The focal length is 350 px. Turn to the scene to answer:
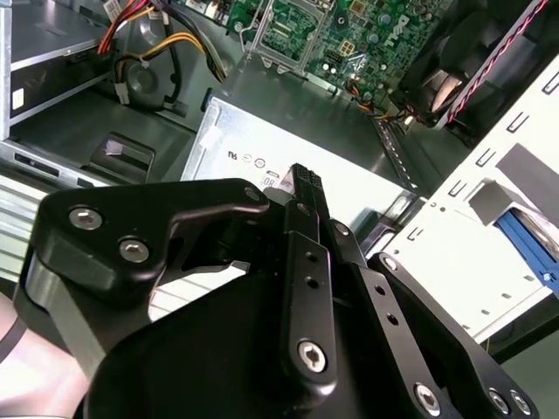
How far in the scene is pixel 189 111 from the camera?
0.35 m

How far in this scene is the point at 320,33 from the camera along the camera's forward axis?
0.29 meters

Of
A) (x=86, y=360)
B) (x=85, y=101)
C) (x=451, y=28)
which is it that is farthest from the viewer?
(x=85, y=101)

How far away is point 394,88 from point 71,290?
312 mm

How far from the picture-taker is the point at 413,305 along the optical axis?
101 millimetres

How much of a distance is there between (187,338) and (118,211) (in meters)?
0.03

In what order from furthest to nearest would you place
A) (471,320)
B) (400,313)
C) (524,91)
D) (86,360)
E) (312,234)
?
(471,320)
(524,91)
(312,234)
(400,313)
(86,360)

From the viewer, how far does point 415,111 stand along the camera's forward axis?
0.22 meters

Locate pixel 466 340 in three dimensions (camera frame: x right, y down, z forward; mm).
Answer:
(50, 35, 91)

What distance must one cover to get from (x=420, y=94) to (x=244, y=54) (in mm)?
161

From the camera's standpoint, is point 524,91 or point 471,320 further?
point 471,320

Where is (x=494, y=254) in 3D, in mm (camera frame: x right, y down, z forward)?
(278, 60, 440)

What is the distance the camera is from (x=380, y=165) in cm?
22.9

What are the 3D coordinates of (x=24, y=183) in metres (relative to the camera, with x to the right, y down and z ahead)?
(-0.158, -0.015, 0.213)

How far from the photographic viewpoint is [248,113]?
195mm

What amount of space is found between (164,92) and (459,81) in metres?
0.26

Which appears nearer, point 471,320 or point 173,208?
point 173,208

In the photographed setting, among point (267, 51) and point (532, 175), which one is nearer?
point (267, 51)

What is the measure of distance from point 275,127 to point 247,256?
10.5 cm

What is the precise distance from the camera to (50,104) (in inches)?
9.73

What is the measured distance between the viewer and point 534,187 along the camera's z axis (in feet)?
1.01

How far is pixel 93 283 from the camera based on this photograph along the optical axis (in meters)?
0.07

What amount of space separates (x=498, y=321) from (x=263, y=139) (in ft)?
1.64
